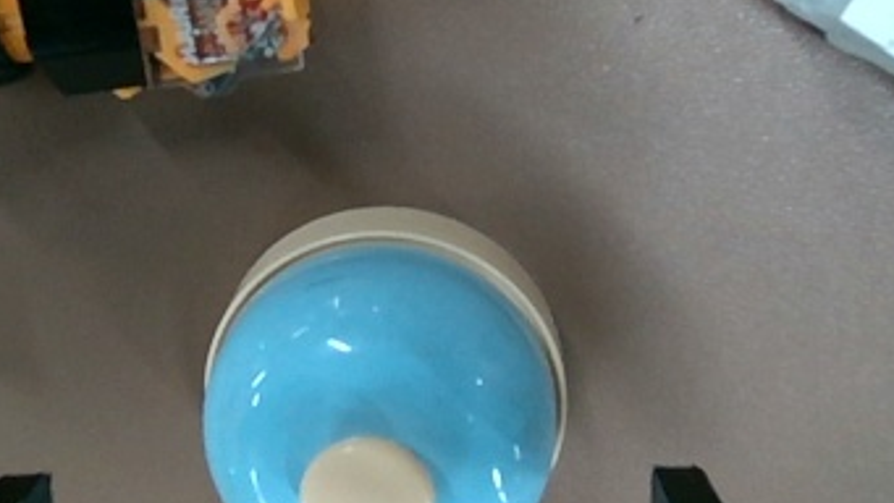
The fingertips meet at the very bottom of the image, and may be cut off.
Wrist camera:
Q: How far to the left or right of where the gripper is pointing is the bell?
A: 0.5 centimeters to the right
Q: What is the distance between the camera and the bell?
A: 15.0 centimeters
